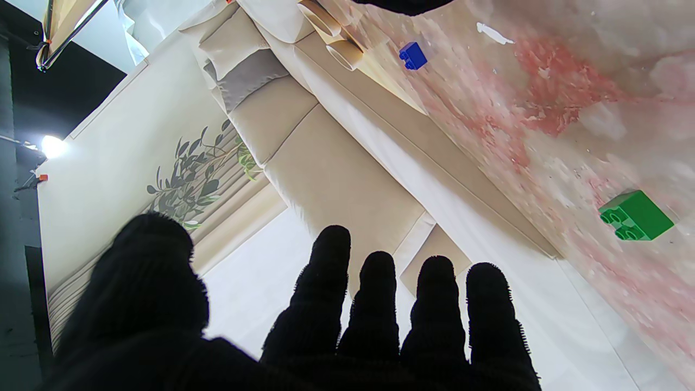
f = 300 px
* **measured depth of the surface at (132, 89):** 92 cm
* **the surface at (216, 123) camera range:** 77 cm
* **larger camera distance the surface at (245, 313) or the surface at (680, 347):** the surface at (245, 313)
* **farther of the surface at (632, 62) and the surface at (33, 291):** the surface at (33, 291)
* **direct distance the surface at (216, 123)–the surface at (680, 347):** 92 cm
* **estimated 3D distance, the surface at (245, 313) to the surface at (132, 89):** 80 cm
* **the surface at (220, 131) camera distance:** 75 cm
